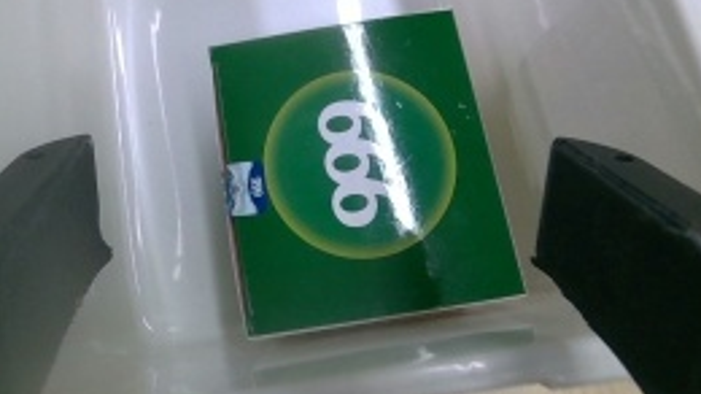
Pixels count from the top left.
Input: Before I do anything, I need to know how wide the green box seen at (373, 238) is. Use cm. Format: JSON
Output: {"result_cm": 7.3}
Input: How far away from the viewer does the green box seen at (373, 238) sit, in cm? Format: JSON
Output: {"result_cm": 15.7}
